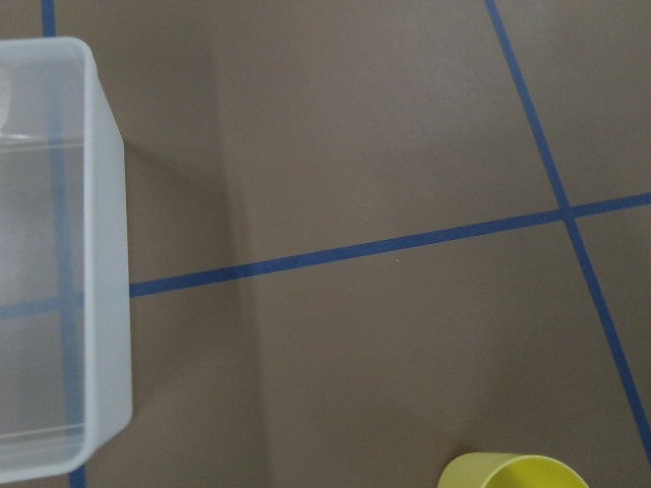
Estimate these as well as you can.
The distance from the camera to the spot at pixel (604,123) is 36.9 cm.
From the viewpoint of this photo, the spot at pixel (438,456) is 29.7 cm away.
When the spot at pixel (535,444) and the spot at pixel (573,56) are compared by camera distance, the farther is the spot at pixel (573,56).
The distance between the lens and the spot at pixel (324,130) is 34.0 cm.
